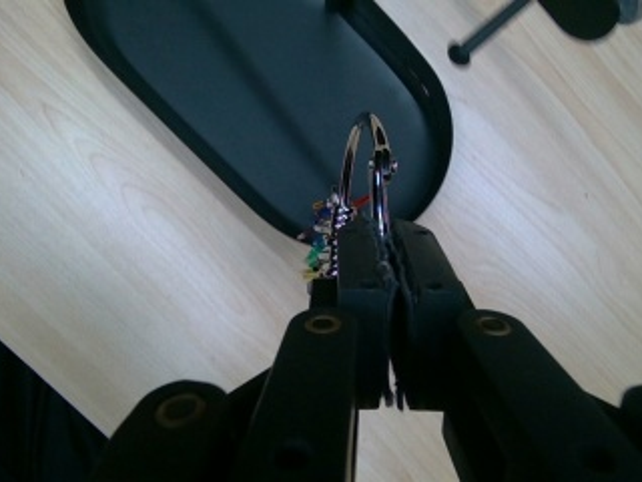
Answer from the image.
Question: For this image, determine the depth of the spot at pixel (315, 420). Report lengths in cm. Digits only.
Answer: 5.3

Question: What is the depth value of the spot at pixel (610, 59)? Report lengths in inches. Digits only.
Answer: 12.7

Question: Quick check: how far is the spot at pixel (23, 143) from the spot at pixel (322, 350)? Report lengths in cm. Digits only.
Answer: 33.5

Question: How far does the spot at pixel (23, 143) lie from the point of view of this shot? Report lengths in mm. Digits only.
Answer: 316

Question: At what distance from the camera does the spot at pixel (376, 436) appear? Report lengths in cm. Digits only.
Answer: 33.4

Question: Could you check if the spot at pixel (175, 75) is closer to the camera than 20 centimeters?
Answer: no

